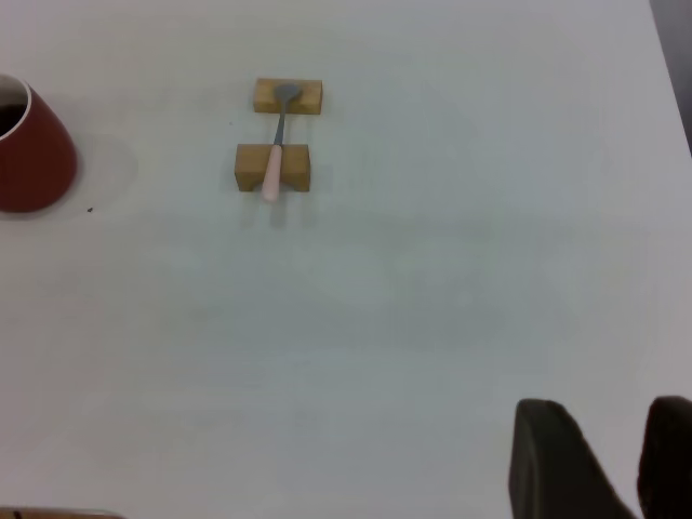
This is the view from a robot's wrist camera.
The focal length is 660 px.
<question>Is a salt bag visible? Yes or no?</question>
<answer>no</answer>
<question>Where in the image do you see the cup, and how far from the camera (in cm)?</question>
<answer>27,151, 51.8 cm</answer>
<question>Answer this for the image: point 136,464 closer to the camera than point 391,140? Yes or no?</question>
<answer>yes</answer>
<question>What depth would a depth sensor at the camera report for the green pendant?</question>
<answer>I can't spot any green pendant.</answer>
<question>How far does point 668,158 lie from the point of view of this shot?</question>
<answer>60.1 cm</answer>
